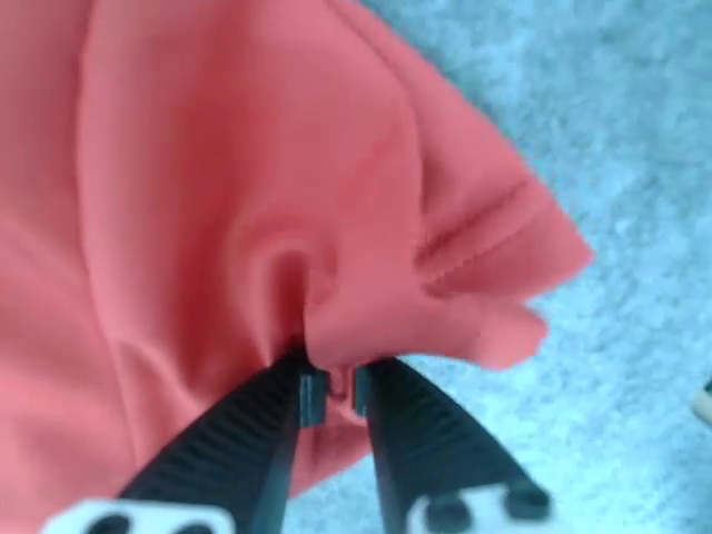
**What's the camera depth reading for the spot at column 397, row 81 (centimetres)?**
8.2

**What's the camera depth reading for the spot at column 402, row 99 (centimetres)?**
8.3

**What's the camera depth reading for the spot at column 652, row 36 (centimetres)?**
8.5

